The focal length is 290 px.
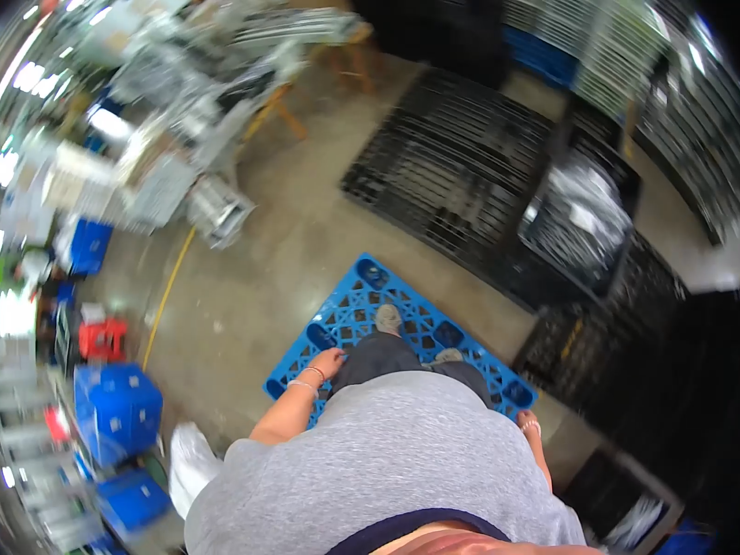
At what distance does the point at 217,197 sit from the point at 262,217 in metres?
0.369

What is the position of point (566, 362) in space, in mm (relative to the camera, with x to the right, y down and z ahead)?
(1001, 414, 1151)

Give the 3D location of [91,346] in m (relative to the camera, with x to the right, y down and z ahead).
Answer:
(-2.654, 0.633, 1.674)

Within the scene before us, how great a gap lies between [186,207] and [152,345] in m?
1.464

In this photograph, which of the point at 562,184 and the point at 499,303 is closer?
the point at 562,184

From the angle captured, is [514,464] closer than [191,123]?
Yes

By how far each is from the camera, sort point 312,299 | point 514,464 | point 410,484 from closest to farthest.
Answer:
point 410,484
point 514,464
point 312,299

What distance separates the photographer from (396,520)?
0.142 meters

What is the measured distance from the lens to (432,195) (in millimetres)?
1399

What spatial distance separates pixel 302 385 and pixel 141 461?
287.2 centimetres

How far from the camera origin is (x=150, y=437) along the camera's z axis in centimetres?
174.9

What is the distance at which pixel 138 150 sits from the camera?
1032 millimetres

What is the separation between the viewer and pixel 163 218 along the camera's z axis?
1.379m

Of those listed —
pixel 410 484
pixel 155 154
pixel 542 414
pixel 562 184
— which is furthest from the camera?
pixel 542 414

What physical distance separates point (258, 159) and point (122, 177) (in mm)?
924

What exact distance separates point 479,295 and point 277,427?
3.912ft

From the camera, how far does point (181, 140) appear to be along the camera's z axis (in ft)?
3.700

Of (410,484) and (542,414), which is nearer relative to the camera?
(410,484)

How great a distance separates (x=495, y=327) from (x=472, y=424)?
1.180 metres

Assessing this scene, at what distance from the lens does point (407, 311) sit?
1.372 meters

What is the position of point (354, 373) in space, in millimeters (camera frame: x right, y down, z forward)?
(-31, 190, 547)

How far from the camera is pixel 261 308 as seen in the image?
5.860 ft

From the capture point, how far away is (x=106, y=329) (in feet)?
6.729
